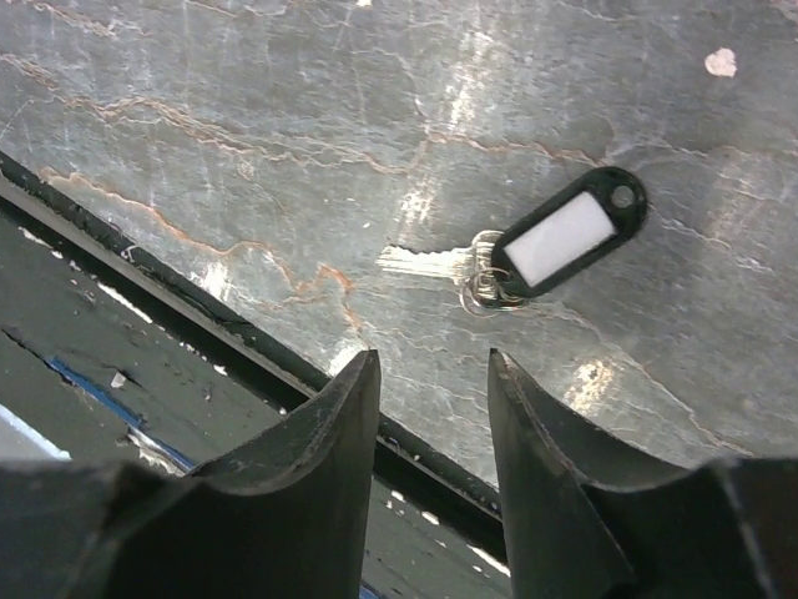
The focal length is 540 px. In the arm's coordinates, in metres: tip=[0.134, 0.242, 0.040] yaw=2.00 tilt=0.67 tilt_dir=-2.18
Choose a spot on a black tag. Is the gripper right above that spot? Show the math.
Black tag: pixel (525, 256)
Going straight down, the gripper lands at: (469, 325)
Offset right in the picture ~ 0.018 m
Offset up in the picture ~ 0.026 m
Picture right, in the arm's axes = (cos(yaw), sin(yaw)) = (cos(2.00), sin(2.00)) = (-0.416, 0.909)
Picture up, in the arm's axes = (-sin(yaw), cos(yaw)) = (-0.909, -0.416)
Move = offset right * picture right + offset up * picture up = 0.018 * (-0.416, 0.909) + 0.026 * (-0.909, -0.416) = (-0.031, 0.006) m
Target = tip + move = (0.134, 0.242) + (-0.031, 0.006) = (0.103, 0.248) m
Length of the move = sqrt((-0.031)**2 + 0.006**2) = 0.032 m
Lined up (within 0.02 m)? 0.032 >= 0.02, so no
